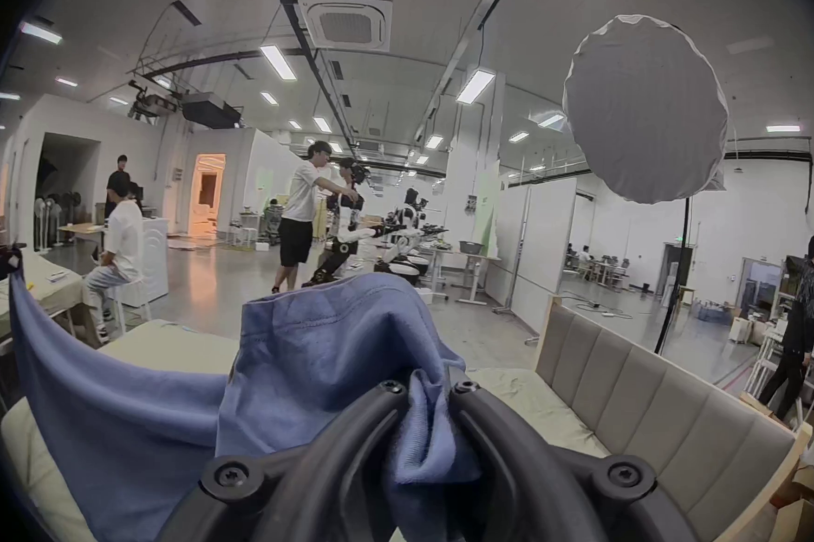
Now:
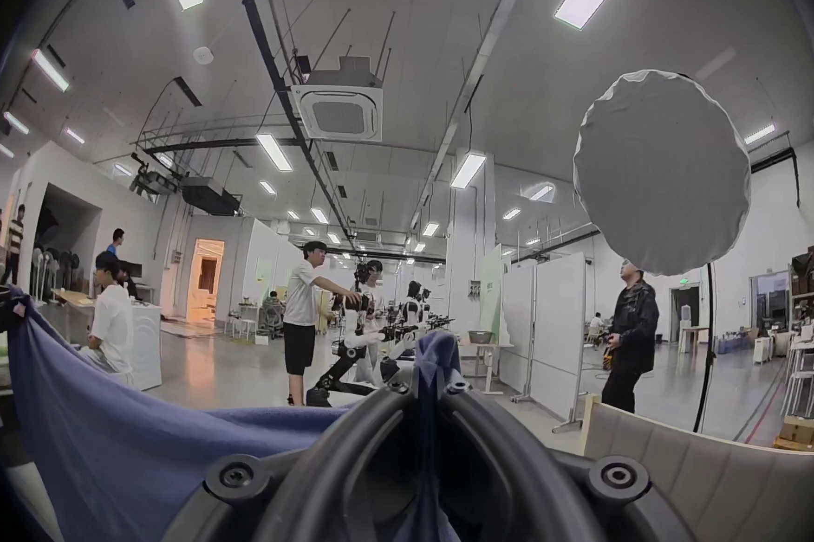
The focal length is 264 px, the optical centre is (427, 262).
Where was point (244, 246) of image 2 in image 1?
[245, 157]
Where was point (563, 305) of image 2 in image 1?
[550, 226]
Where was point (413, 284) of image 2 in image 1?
[410, 191]
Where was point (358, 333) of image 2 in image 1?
[351, 229]
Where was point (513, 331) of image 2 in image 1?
[502, 246]
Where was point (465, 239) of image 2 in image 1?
[467, 154]
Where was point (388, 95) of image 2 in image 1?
[399, 8]
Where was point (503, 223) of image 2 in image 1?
[508, 145]
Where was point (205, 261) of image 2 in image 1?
[205, 176]
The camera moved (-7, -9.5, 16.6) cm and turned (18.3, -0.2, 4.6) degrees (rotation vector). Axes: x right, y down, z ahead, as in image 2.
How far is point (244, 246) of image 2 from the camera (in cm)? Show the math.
Match in image 1: (245, 157)
Lens distortion: too large to triangulate
Estimated depth ≈ 601.6 cm
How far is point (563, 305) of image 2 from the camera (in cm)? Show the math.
Match in image 1: (550, 226)
Lens distortion: too large to triangulate
Estimated depth ≈ 260.8 cm
